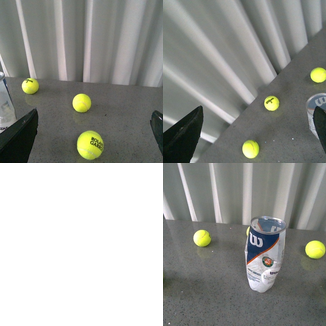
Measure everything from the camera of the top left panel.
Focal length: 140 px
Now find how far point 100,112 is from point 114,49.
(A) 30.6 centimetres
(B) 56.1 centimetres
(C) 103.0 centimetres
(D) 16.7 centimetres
A

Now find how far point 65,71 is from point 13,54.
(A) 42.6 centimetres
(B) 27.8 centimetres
B

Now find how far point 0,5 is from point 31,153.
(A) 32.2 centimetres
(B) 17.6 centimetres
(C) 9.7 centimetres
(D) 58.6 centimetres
D

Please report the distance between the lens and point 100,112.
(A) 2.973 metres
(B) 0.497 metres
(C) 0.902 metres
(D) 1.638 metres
B

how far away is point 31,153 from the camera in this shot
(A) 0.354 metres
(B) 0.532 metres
A

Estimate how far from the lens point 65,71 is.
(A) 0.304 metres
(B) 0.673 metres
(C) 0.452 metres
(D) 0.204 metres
B

